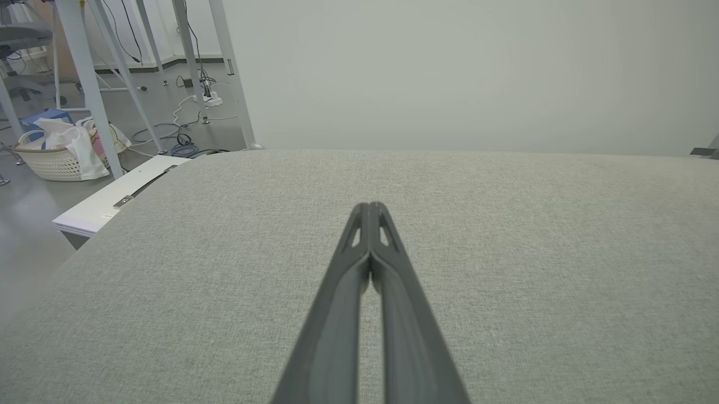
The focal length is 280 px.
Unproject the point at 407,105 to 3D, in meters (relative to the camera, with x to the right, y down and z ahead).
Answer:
(0.116, -0.207, 0.647)

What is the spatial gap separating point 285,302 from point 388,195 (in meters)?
0.17

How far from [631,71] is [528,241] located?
58.4 cm

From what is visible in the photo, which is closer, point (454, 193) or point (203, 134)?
point (454, 193)

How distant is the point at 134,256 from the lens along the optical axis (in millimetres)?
281

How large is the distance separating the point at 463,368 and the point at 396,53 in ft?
1.89

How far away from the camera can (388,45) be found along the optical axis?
572 millimetres

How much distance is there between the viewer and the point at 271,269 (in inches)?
10.22

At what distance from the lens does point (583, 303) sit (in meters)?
0.22

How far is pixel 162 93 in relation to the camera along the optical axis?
2061 mm

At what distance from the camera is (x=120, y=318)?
0.22 metres

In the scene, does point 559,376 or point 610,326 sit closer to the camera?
point 559,376

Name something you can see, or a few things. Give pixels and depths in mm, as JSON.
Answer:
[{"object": "pale basket", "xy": [55, 159], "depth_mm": 991}]

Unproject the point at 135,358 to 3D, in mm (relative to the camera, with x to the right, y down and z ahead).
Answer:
(-168, 126, 198)

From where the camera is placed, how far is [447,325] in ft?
0.70

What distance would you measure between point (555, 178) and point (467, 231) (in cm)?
19.3

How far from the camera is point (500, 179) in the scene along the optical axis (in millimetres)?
373

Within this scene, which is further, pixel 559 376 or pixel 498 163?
pixel 498 163
